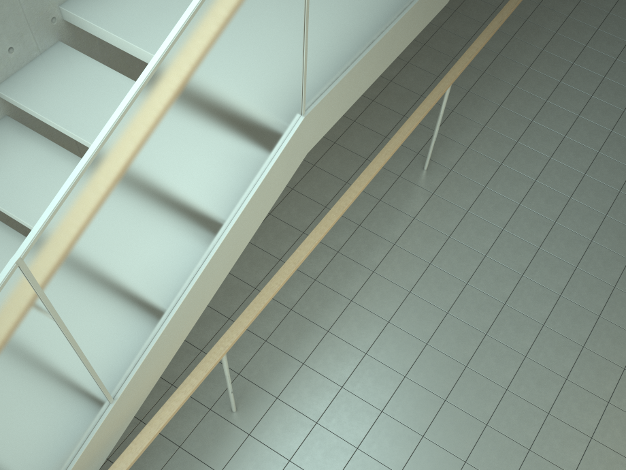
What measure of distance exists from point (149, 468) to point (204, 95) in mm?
2335

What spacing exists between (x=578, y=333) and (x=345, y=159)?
7.79 ft

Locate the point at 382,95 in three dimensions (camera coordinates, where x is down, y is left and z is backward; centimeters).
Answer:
(-120, -63, -580)

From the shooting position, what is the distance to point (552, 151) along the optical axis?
5453 millimetres

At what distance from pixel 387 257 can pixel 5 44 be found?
2.72m

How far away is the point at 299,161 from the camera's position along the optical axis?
3176mm

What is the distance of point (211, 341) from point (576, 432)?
261 centimetres

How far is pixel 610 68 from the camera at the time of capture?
20.4 feet

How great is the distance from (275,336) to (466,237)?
1.78 m

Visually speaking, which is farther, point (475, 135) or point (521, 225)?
point (475, 135)

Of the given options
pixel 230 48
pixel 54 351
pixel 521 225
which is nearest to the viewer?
pixel 54 351

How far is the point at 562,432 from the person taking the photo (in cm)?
373

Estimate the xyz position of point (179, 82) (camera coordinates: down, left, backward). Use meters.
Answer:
(-0.48, 0.44, -2.13)

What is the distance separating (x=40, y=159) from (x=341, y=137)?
275cm

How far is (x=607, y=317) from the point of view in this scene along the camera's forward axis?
171 inches

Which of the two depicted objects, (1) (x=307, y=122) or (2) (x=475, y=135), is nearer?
(1) (x=307, y=122)

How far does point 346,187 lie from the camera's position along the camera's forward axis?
5.06m

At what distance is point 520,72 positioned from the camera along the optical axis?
611cm

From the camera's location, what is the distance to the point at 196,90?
2.23 meters

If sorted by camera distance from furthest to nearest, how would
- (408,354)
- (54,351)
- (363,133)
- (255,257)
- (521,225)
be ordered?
(363,133) > (521,225) > (255,257) > (408,354) > (54,351)

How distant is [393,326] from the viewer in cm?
421

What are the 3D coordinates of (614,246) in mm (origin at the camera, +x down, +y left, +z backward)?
(93, -2425, -4800)
